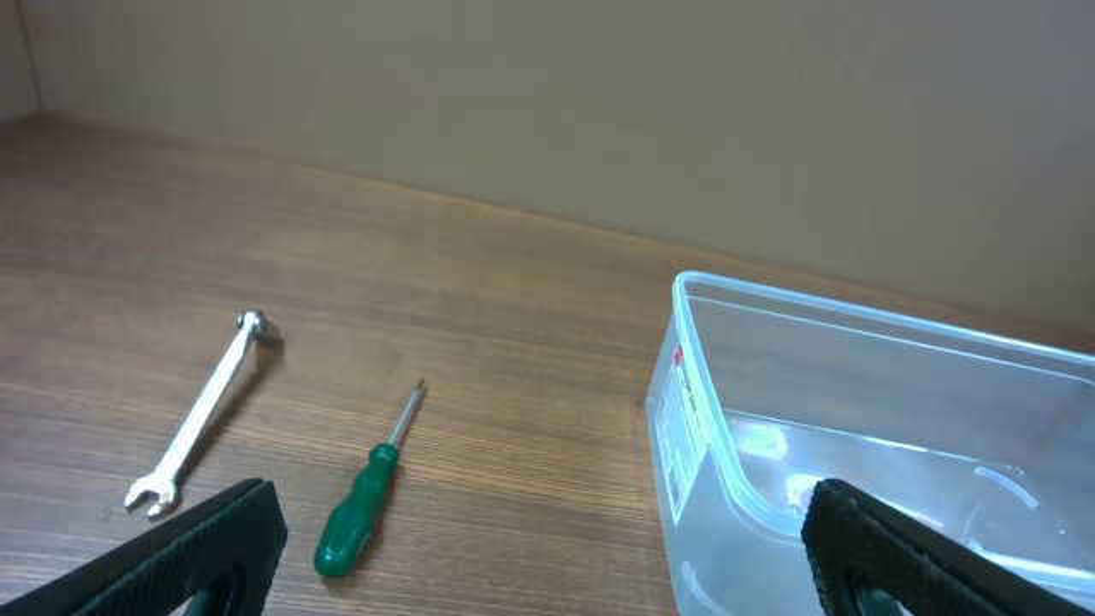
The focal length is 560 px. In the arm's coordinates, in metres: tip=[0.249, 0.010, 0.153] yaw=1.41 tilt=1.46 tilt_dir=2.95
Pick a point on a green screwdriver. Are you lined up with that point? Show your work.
Green screwdriver: pixel (351, 521)
Going straight down, the gripper lands: below the image
Gap right in the image ≈ -0.057 m
Gap up in the image ≈ 0.096 m
Image right, in the arm's axes = (cos(yaw), sin(yaw)) = (cos(1.41), sin(1.41)) = (0.160, 0.987)
Image up, in the arm's axes = (-sin(yaw), cos(yaw)) = (-0.987, 0.160)
Move = gap right · image right + gap up · image up = -0.057 · (0.160, 0.987) + 0.096 · (-0.987, 0.160) = (-0.104, -0.041) m
Goal = tip + move = (0.249, 0.010) + (-0.104, -0.041) = (0.145, -0.031) m
Length of the move = √((-0.104)² + (-0.041)²) = 0.112 m
Lined up (within 0.02 m)? 0.112 ≥ 0.02, so no
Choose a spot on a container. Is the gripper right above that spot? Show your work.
Container: pixel (815, 387)
Going straight down, the gripper lands: below the image
Gap right in the image ≈ 0.215 m
Gap up in the image ≈ 0.226 m
Image right, in the arm's axes = (cos(yaw), sin(yaw)) = (cos(1.41), sin(1.41)) = (0.160, 0.987)
Image up, in the arm's axes = (-sin(yaw), cos(yaw)) = (-0.987, 0.160)
Move = gap right · image right + gap up · image up = 0.215 · (0.160, 0.987) + 0.226 · (-0.987, 0.160) = (-0.189, 0.248) m
Goal = tip + move = (0.249, 0.010) + (-0.189, 0.248) = (0.060, 0.258) m
Length of the move = √((-0.189)² + 0.248²) = 0.312 m
Lined up (within 0.02 m)? 0.312 ≥ 0.02, so no
